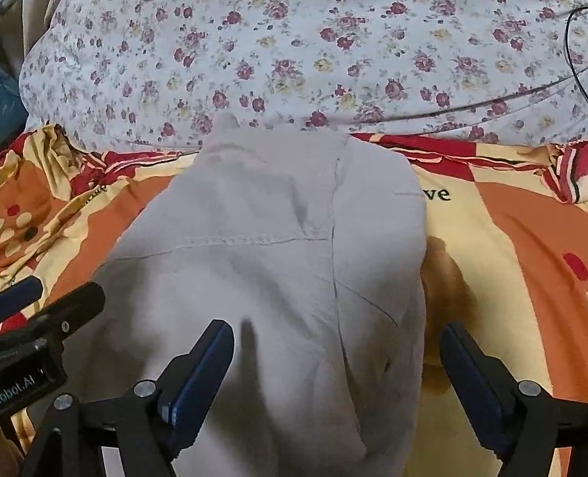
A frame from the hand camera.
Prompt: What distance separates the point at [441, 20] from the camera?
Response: about 33.9 cm

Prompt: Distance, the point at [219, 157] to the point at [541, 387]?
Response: about 26.8 cm

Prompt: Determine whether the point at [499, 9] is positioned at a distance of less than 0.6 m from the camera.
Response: yes

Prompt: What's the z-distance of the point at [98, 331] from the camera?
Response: about 14.7 cm

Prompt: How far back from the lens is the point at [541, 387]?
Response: about 5.8 cm

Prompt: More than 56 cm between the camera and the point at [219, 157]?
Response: no

